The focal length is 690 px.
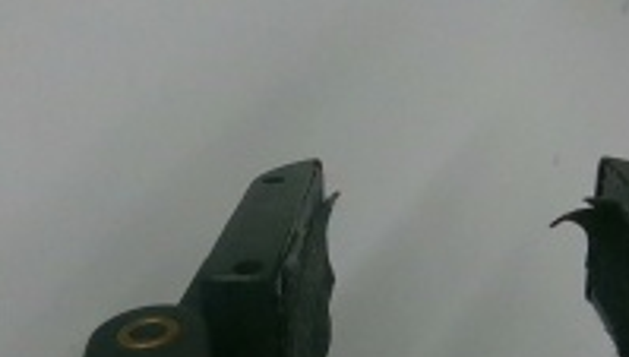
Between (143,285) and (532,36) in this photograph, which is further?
(532,36)

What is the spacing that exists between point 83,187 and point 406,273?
8.2cm

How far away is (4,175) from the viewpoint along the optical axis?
0.590ft

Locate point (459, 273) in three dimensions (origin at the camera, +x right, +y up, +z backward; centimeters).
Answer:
(3.6, -2.4, -16.7)

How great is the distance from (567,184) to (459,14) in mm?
57

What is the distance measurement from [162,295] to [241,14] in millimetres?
79

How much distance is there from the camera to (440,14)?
194 millimetres

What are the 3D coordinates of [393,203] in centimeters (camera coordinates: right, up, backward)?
(2.1, -0.7, -17.4)

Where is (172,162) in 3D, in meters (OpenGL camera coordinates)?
(-0.035, 0.004, -0.180)

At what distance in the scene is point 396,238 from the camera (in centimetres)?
17.1

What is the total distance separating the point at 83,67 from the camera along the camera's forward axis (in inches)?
7.47

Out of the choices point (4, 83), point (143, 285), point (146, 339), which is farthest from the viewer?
point (4, 83)

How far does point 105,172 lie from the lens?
17.9cm

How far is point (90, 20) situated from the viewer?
19.5cm

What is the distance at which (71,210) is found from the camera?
176 mm

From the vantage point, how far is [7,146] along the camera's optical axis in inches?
7.18

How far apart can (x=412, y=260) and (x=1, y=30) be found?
123mm

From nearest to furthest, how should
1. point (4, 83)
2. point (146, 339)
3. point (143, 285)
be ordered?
point (146, 339) → point (143, 285) → point (4, 83)

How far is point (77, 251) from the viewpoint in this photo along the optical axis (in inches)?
6.79

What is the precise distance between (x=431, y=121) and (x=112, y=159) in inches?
3.22

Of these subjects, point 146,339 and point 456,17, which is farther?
point 456,17

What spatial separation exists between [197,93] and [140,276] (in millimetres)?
50

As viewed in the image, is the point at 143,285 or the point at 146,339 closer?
the point at 146,339
